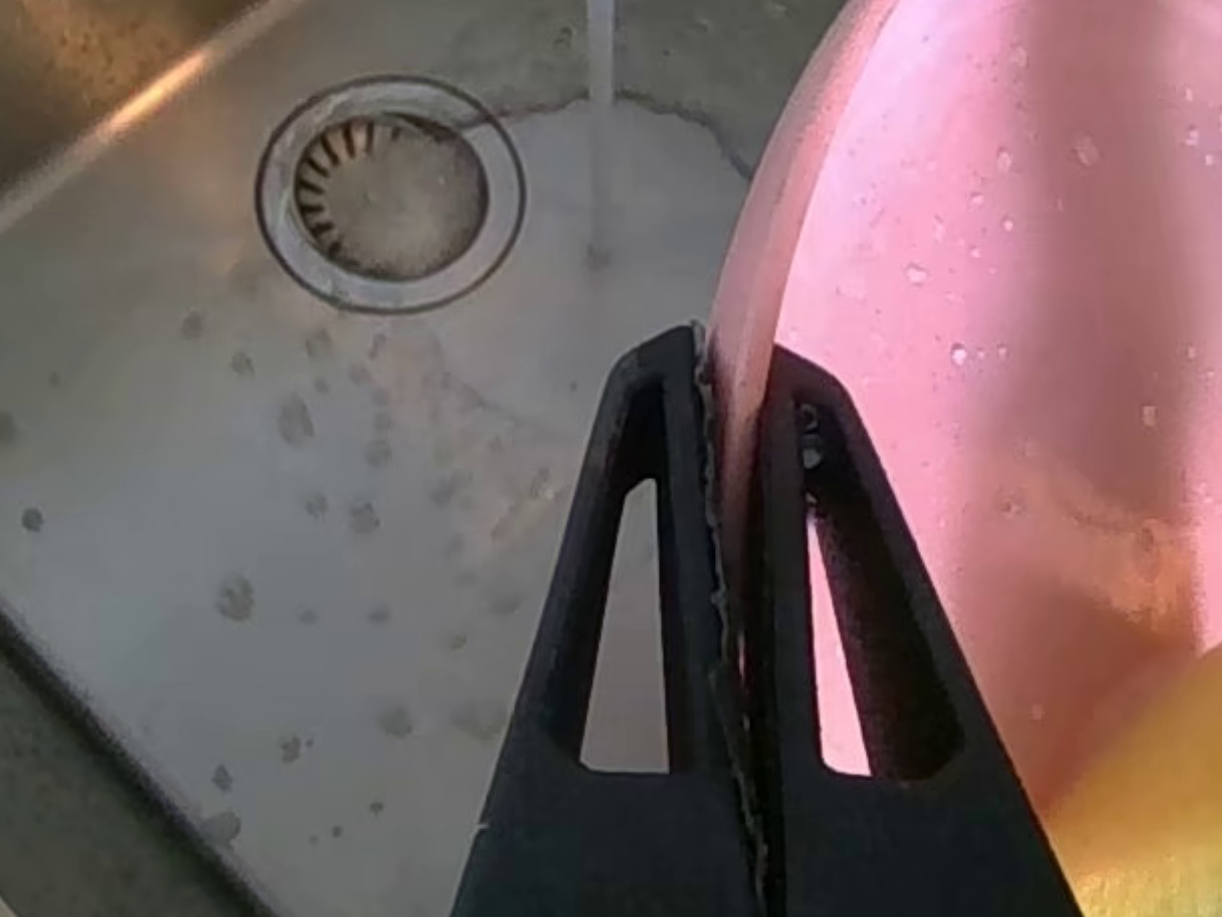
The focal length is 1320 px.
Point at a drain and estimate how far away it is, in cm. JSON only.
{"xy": [386, 171], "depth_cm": 60.2}
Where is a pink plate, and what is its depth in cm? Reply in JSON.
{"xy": [1154, 236], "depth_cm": 19.7}
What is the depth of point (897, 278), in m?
0.17
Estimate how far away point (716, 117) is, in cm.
62.2
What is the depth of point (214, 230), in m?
0.58
